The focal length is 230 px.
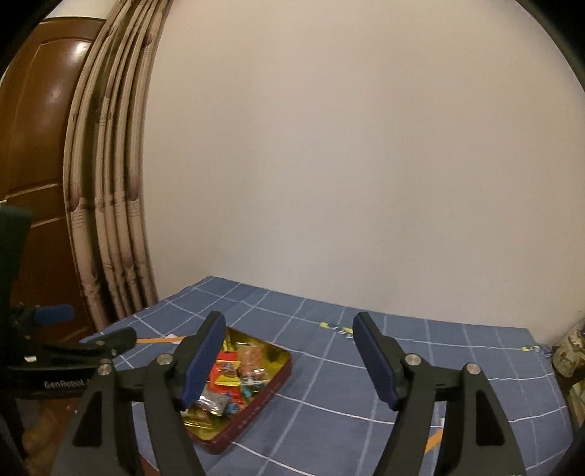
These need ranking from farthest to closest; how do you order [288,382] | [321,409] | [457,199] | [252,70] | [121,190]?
[121,190], [252,70], [457,199], [288,382], [321,409]

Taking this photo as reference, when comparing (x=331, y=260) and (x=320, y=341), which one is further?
(x=331, y=260)

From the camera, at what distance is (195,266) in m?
0.910

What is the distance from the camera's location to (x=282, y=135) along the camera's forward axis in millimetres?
613

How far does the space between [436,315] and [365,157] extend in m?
0.502

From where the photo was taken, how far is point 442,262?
1.685ft

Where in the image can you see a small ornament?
[570,352]

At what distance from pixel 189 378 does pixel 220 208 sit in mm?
768

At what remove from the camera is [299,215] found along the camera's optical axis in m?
0.659

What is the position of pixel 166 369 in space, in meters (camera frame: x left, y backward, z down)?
(0.044, -0.065, 0.042)

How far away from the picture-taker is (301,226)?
66.6 centimetres

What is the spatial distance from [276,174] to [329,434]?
0.661 m

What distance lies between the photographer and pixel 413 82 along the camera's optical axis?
1.339ft

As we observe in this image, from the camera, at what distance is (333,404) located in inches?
12.60

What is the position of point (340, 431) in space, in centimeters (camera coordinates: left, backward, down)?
(-8.1, -26.5, 28.0)

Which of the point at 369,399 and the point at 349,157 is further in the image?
the point at 349,157

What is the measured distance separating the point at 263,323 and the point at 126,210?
37.38 inches

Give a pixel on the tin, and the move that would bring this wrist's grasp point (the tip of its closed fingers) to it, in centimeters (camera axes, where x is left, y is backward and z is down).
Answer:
(282, 370), offset (1.2, -22.9, 17.1)

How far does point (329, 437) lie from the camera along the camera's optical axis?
0.836 ft
